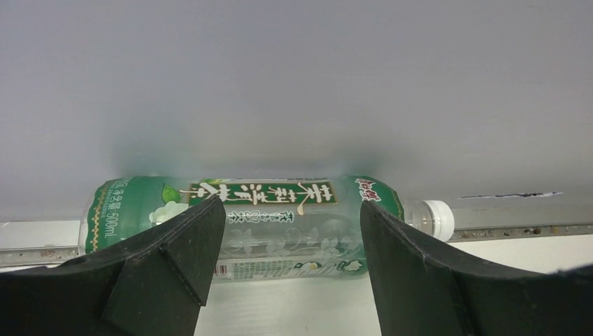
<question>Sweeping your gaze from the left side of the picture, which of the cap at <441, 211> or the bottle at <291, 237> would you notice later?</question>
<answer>The cap.</answer>
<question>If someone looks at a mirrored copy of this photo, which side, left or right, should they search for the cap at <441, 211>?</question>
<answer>Left.</answer>
